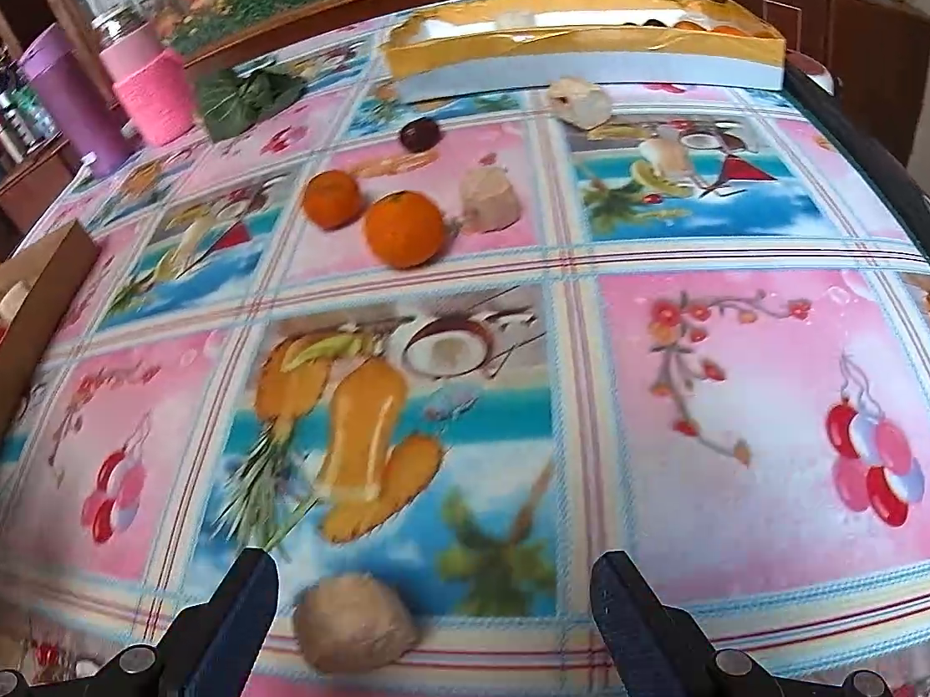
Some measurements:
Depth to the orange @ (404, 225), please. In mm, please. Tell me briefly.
Seen from the camera, the orange @ (404, 225) lies at a depth of 204mm.
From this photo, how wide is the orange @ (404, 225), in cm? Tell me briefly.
The span of the orange @ (404, 225) from edge to edge is 3.4cm.
